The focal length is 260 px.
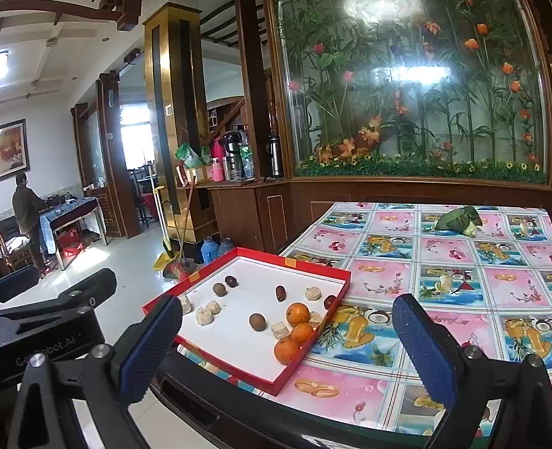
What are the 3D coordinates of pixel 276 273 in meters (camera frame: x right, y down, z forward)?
(0.000, 0.096, 0.503)

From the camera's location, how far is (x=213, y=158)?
2.107 meters

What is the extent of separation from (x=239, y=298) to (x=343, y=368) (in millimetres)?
220

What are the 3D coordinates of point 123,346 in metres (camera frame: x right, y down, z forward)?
(-0.051, 0.041, 0.069)

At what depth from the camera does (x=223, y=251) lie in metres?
1.815

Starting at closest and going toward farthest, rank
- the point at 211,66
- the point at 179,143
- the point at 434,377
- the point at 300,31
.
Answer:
1. the point at 434,377
2. the point at 300,31
3. the point at 179,143
4. the point at 211,66

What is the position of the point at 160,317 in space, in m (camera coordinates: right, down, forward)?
(-0.044, 0.035, 0.089)

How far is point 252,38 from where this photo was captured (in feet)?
5.176

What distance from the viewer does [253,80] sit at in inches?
65.70

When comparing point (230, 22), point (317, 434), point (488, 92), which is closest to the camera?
point (317, 434)

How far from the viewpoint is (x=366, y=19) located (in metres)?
1.169

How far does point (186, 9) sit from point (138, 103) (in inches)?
112.96

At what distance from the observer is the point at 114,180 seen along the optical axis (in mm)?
3174

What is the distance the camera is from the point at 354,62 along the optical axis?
1.315m

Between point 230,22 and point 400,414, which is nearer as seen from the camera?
point 400,414

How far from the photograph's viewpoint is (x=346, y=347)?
0.308 m

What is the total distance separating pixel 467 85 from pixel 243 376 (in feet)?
5.512

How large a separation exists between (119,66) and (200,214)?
255.9 cm

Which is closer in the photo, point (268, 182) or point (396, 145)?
point (396, 145)

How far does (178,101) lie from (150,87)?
413 mm

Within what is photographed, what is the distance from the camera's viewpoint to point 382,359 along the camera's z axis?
0.900ft

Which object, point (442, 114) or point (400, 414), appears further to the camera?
point (442, 114)

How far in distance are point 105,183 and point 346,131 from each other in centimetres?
355.7
